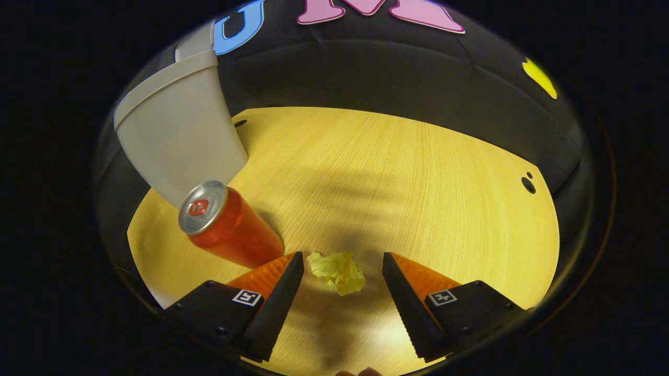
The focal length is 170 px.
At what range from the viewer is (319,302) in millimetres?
140

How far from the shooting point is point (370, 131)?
1.109 feet

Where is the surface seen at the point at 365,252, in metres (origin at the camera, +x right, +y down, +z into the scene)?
(0.032, 0.074, 0.174)

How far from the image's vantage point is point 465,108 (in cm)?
28.1

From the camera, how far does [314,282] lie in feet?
0.508

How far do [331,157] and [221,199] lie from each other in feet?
0.716

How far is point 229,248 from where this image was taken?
10.7cm

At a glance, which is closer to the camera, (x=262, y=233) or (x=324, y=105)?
(x=262, y=233)

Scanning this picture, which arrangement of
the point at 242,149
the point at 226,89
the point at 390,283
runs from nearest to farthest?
the point at 390,283 < the point at 242,149 < the point at 226,89

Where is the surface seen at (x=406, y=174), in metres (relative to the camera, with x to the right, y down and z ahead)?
(0.110, -0.034, 0.245)

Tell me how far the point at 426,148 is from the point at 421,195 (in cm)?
13.7

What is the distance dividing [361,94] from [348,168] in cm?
29.1

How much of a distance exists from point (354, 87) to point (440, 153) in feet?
0.973

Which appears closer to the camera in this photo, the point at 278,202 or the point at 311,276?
the point at 311,276

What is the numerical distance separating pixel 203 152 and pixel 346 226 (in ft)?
0.846

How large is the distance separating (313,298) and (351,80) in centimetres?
50.8

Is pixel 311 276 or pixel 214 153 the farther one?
pixel 214 153

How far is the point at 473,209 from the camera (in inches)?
7.37

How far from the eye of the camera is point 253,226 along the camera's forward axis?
0.419 ft

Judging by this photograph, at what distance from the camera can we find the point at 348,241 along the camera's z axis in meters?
0.186

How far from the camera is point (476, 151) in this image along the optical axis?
271 millimetres

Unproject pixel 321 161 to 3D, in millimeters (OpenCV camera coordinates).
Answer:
(-26, -64, 288)

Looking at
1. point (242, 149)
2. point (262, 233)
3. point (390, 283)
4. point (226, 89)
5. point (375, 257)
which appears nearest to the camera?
point (390, 283)
